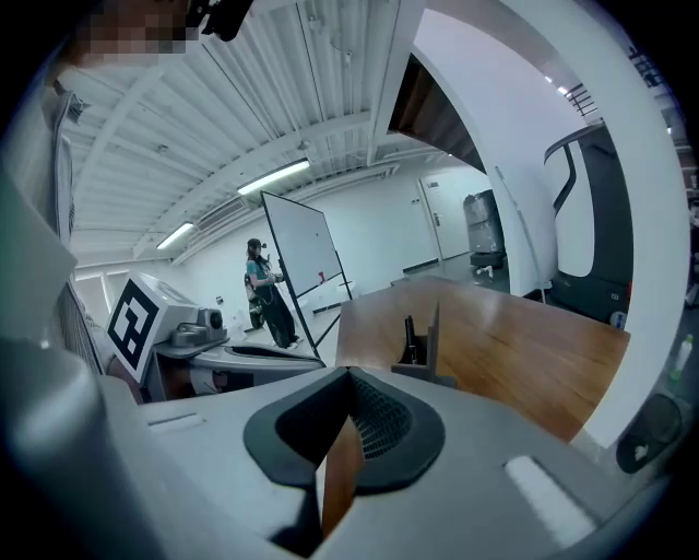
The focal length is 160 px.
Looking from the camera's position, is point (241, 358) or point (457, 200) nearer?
point (241, 358)

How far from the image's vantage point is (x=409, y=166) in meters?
3.13

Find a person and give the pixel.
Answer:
[267, 290]

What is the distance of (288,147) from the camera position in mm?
1719

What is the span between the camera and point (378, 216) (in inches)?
129.47

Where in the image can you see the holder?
[434, 353]

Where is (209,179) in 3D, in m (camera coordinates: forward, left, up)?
(1.752, 2.063, 1.479)

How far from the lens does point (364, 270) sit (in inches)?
135.13

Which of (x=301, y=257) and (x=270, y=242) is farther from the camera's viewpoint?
(x=270, y=242)

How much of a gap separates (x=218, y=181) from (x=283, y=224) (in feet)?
5.62

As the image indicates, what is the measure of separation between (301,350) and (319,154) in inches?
118.76

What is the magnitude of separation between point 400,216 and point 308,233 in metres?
2.39

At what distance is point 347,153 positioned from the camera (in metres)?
2.39

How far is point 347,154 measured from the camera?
8.231 ft

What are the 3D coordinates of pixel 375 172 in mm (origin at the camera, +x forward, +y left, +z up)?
(2877, -491, 2128)

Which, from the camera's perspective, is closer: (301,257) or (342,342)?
(342,342)

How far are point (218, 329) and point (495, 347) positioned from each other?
1.506 feet

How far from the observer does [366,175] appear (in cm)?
290.0

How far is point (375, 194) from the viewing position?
3229mm
